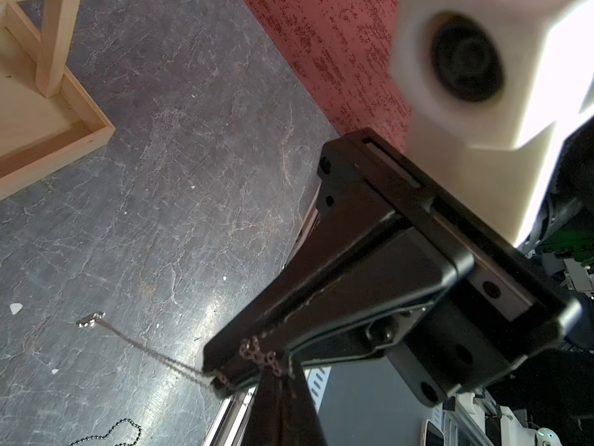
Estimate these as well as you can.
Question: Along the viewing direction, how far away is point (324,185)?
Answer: 140 mm

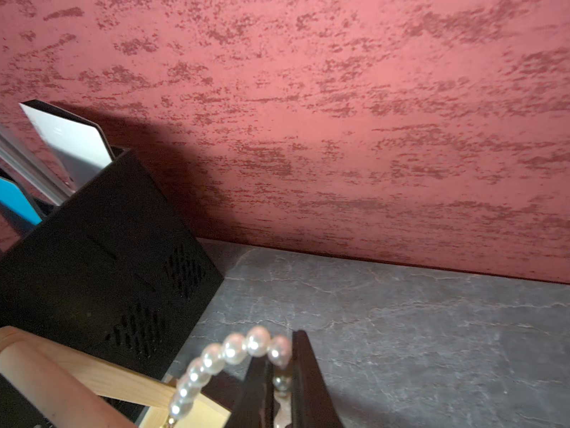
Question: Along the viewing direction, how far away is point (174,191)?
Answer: 445 mm

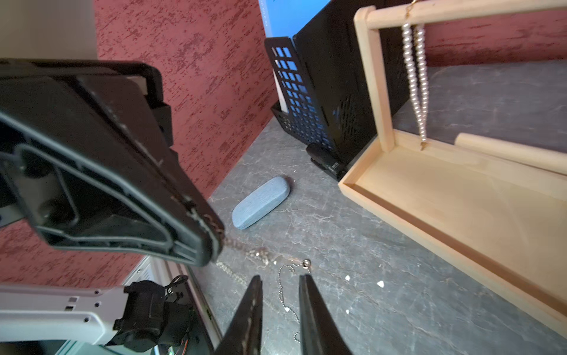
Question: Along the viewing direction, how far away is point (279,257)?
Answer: 406 mm

